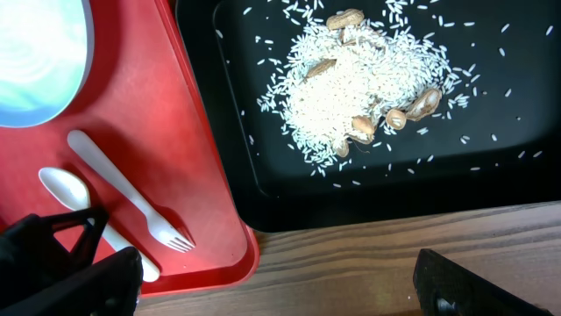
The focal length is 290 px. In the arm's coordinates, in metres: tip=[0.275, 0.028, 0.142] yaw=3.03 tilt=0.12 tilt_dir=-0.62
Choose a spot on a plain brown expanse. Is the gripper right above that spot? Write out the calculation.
Plain brown expanse: at (336, 271)
Where the gripper would land: (297, 134)
Error right in the image: about 0.043 m
Error up in the image: about -0.144 m
Image right, in the arm's axes = (cos(yaw), sin(yaw)) = (cos(3.03), sin(3.03)) = (-0.994, 0.111)
Image up, in the arm's axes = (-sin(yaw), cos(yaw)) = (-0.111, -0.994)
Move = error right * image right + error up * image up = 0.043 * (-0.994, 0.111) + (-0.144) * (-0.111, -0.994) = (-0.027, 0.148) m
New position = tip + move = (0.275, 0.028) + (-0.027, 0.148) = (0.248, 0.176) m
Length of the move = sqrt((-0.027)^2 + 0.148^2) = 0.150 m
Lined up (within 0.02 m)? 0.150 >= 0.02, so no
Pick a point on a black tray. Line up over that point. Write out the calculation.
Black tray: at (287, 200)
Where the gripper would land: (297, 134)
Error right in the image: about -0.007 m
Error up in the image: about -0.063 m
Image right, in the arm's axes = (cos(yaw), sin(yaw)) = (cos(3.03), sin(3.03)) = (-0.994, 0.111)
Image up, in the arm's axes = (-sin(yaw), cos(yaw)) = (-0.111, -0.994)
Move = error right * image right + error up * image up = -0.007 * (-0.994, 0.111) + (-0.063) * (-0.111, -0.994) = (0.014, 0.062) m
New position = tip + move = (0.275, 0.028) + (0.014, 0.062) = (0.289, 0.090) m
Length of the move = sqrt(0.014^2 + 0.062^2) = 0.064 m
Lined up already (within 0.02 m)? 0.064 >= 0.02, so no
